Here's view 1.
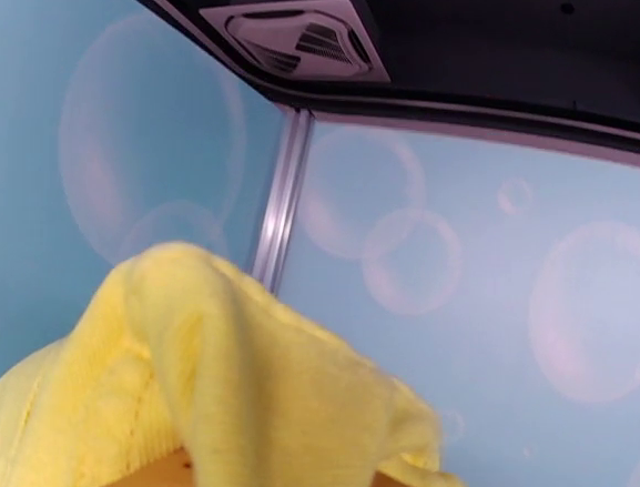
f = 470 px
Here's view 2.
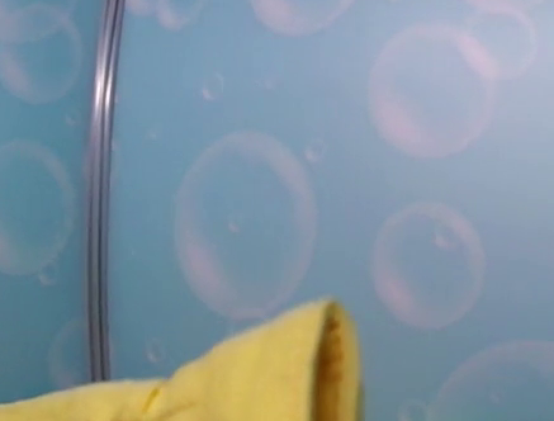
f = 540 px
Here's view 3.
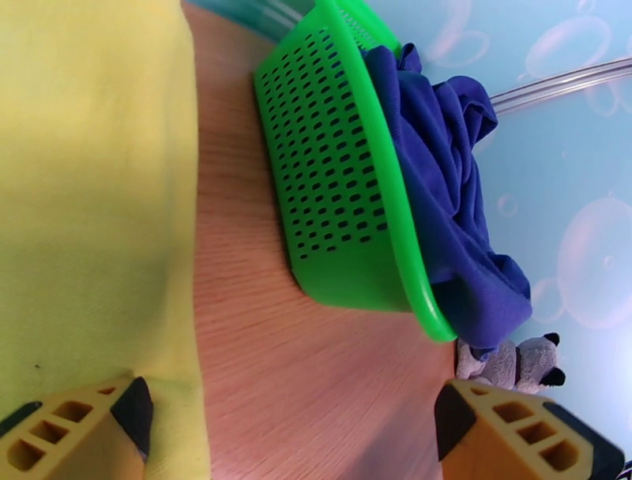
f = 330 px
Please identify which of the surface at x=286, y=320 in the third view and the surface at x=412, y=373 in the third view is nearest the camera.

surface at x=286, y=320 in the third view

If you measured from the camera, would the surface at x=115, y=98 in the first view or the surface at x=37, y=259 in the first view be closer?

surface at x=37, y=259 in the first view

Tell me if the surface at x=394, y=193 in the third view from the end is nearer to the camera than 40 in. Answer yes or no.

Yes

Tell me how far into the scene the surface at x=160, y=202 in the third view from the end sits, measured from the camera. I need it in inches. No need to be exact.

18

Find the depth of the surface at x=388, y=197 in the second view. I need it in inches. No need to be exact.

27

